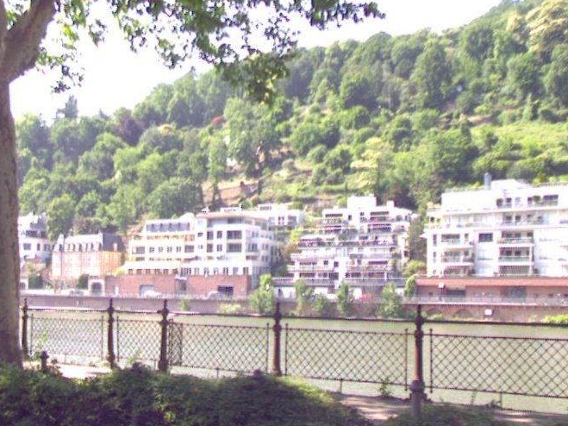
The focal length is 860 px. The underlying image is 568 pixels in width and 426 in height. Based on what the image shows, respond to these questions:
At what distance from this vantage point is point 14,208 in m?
11.9

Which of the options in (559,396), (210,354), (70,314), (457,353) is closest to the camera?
(559,396)

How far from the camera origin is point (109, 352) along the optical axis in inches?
623

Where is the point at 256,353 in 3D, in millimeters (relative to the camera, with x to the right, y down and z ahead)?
(-445, 2127, 13478)

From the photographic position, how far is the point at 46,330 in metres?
16.9

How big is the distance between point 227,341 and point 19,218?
3907 mm

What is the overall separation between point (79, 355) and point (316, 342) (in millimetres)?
5479

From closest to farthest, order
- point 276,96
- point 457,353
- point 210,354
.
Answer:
point 457,353 → point 210,354 → point 276,96

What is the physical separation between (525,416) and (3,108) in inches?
313

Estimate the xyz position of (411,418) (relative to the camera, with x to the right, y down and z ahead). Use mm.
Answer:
(1510, 2418, 10658)

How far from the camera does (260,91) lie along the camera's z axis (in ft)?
63.6

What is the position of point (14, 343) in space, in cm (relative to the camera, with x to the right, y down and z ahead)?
(-380, 178, 1165)

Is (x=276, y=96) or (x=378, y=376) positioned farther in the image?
(x=276, y=96)

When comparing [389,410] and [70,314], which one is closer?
[389,410]

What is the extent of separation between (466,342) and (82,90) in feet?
38.8

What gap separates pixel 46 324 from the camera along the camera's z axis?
1676 centimetres

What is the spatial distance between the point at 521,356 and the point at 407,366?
1562mm

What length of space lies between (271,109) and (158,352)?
6.45m

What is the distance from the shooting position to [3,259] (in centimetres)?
1165

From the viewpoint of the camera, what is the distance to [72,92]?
19.8 m

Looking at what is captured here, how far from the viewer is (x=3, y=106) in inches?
466

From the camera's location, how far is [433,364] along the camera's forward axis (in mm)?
11916
